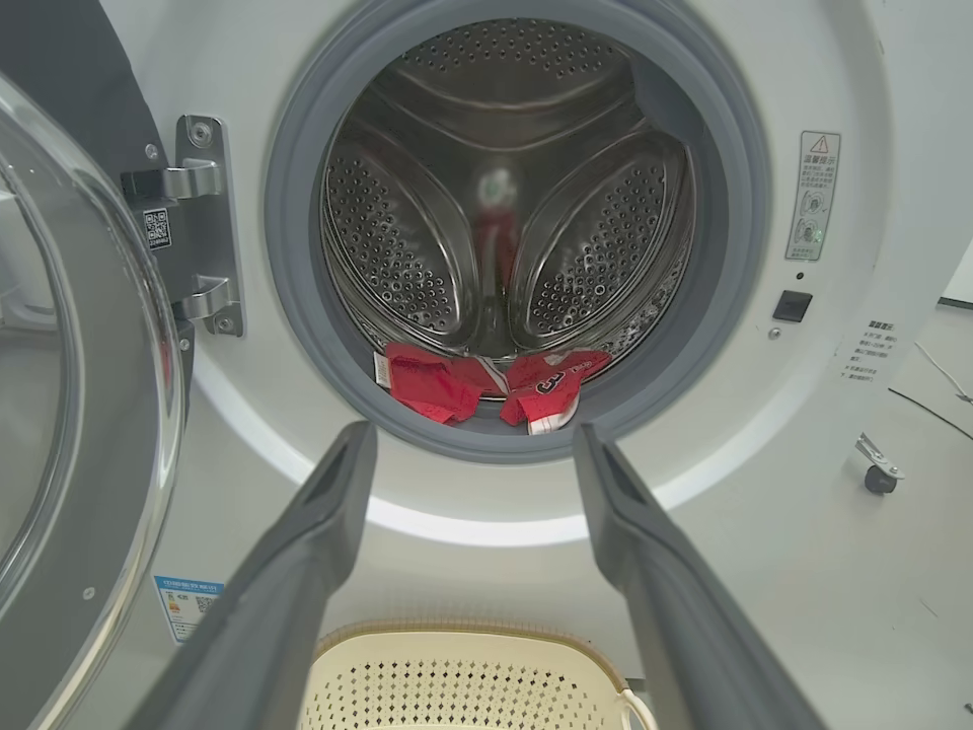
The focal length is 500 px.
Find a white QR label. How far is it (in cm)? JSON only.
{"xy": [819, 143], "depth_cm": 30.0}
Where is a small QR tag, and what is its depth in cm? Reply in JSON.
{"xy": [156, 216], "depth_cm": 26.7}
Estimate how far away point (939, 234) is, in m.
0.311
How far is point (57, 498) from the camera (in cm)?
22.5
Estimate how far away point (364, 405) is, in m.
0.389
